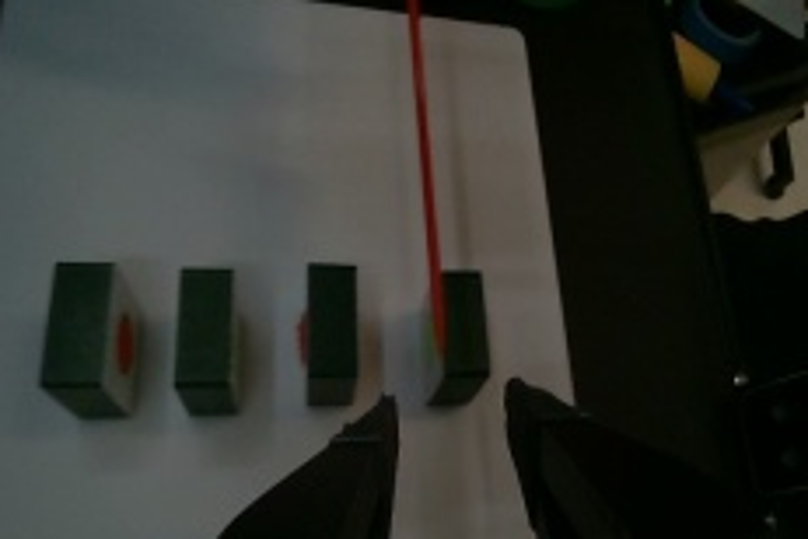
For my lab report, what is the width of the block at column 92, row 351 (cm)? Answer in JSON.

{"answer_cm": 3.0}

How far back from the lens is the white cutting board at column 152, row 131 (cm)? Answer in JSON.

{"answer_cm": 23.9}

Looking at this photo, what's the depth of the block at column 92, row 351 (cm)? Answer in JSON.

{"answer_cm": 17.8}

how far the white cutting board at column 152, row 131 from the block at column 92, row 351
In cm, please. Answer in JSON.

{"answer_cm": 9.6}

